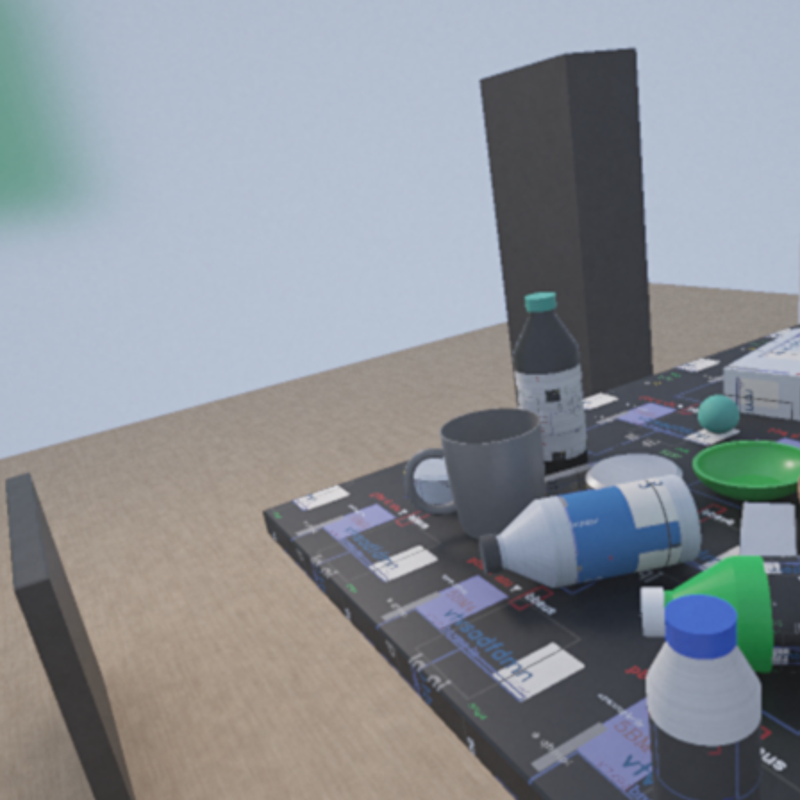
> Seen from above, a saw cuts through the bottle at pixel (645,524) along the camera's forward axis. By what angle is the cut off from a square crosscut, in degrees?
4°
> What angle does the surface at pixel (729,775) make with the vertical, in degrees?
0°
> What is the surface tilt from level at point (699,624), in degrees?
1°
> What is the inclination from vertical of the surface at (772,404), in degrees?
0°
